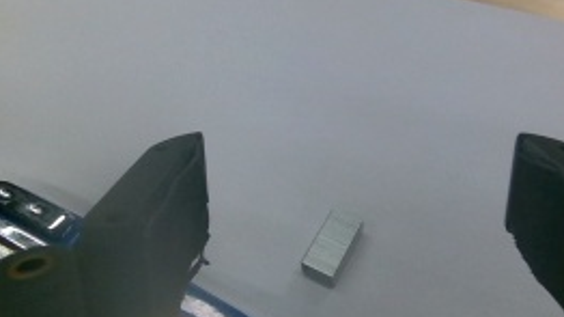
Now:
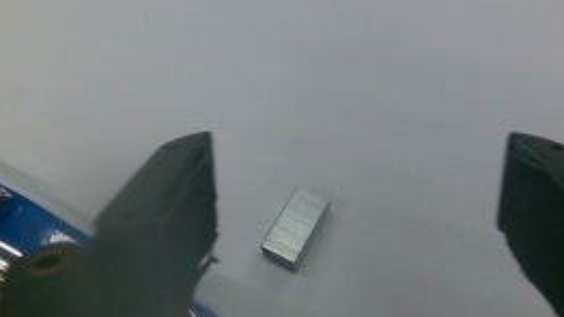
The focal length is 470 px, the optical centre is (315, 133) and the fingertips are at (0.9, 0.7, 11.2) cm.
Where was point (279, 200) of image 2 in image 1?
[317, 221]
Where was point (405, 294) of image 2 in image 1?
[435, 307]
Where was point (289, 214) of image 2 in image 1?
[326, 234]
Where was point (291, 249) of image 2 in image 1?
[329, 264]
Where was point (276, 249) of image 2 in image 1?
[314, 264]
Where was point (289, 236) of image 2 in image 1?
[327, 253]
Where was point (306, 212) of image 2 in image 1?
[342, 232]
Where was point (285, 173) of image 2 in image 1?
[320, 197]
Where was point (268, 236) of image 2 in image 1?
[307, 253]
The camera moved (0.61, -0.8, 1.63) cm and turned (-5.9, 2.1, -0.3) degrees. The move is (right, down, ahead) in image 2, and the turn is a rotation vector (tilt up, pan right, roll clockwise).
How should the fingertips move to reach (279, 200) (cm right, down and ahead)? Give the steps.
In image 1: (317, 221)
Lens distortion: small
Without the rotation = (317, 221) rotated by (5.9, -2.1, 0.3) degrees = (300, 172)
Shift in y = 172 - 200 = -28 px
Pixels from centre = 172 - 133 = 39 px
Depth = (focal length * move down - pixels from centre * move ahead) / shift = (470 * (-0.8) - 39 * 1.63) / (-28) = (-376 - 63.57) / (-28) = -439.57 / (-28) = 15.7 cm
Right of the camera = (x - centre x) * depth / focal length = (279 - 315) * 15.7 / 470 = -1.2 cm
Down from the camera = (y - centre y) * depth / focal length = (200 - 133) * 15.7 / 470 = 2.2 cm
Offset = (right, down, depth) - fingertips = (-1.2, 2.2, 15.7) - (0.9, 0.7, 11.2) = (-2.1, 1.5, 4.5) cm
Between the fingers? no
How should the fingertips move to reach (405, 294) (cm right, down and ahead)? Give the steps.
In image 1: (435, 307)
Lens distortion: small
Without the rotation = (435, 307) rotated by (5.9, -2.1, 0.3) degrees = (413, 253)
Shift in y = 253 - 294 = -41 px
Pixels from centre = 253 - 133 = 120 px
Depth = (focal length * move down - pixels from centre * move ahead) / shift = (470 * (-0.8) - 120 * 1.63) / (-41) = (-376 - 195.6) / (-41) = -571.6 / (-41) = 13.9 cm
Right of the camera = (x - centre x) * depth / focal length = (405 - 315) * 13.9 / 470 = 2.7 cm
Down from the camera = (y - centre y) * depth / focal length = (294 - 133) * 13.9 / 470 = 4.8 cm
Offset = (right, down, depth) - fingertips = (2.7, 4.8, 13.9) - (0.9, 0.7, 11.2) = (1.8, 4.1, 2.7) cm
Between the fingers? no
